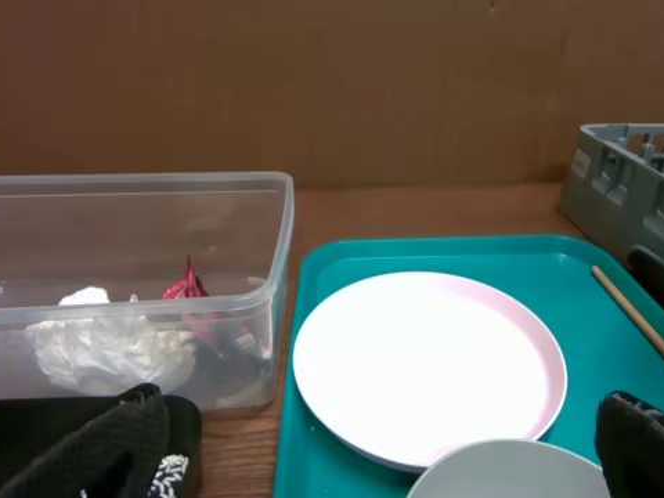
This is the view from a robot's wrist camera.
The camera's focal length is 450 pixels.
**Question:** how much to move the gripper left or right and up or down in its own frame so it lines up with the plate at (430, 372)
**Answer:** 3.3 cm to the right, then 14.4 cm down.

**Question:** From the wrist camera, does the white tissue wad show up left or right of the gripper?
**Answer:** Left.

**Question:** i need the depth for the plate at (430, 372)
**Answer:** Roughly 31.7 cm.

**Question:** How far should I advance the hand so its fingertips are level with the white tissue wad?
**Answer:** Roughly 12.3 cm.

